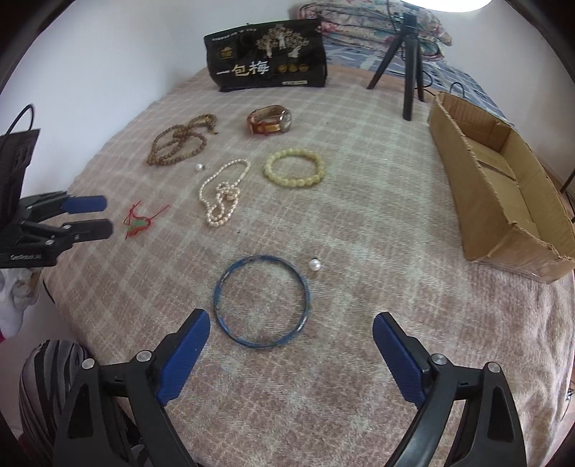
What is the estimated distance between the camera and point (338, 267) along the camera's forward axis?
160mm

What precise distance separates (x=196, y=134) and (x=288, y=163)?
150 mm

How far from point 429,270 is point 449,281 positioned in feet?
0.069

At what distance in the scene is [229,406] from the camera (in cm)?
11.9

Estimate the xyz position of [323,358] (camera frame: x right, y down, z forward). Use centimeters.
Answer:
(2.3, 7.1, 13.1)

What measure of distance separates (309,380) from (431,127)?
0.343 m

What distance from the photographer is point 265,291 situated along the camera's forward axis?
0.156 meters

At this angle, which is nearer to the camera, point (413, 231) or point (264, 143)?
point (413, 231)

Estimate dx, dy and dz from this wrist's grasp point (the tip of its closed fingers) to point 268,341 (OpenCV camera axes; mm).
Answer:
(-15, 25, 11)

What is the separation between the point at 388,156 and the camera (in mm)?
216

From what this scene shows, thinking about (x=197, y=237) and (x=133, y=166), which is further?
(x=133, y=166)

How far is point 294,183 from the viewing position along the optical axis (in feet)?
0.656

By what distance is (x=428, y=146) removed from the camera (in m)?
0.225

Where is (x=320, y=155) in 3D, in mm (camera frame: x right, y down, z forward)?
(34, -101, 221)

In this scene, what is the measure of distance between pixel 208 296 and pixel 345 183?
157 mm

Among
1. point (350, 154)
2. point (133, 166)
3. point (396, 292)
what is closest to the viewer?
point (396, 292)

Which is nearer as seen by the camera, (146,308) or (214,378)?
(214,378)

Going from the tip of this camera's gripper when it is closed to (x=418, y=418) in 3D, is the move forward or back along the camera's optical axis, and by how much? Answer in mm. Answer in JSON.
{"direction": "back", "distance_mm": 88}

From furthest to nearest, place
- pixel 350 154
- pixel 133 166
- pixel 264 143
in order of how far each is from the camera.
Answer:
pixel 133 166, pixel 264 143, pixel 350 154

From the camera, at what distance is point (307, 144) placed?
0.234 m

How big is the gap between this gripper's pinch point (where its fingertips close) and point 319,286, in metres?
0.034

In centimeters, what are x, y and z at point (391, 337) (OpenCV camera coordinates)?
(4.5, 3.9, 8.5)

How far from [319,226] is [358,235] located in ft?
0.108

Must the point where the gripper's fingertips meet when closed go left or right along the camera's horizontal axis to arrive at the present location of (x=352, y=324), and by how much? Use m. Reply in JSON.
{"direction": "right", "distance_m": 0.042}

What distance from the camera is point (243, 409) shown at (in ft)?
0.386

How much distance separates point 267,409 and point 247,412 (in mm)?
14

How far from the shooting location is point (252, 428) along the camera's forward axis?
11.0cm
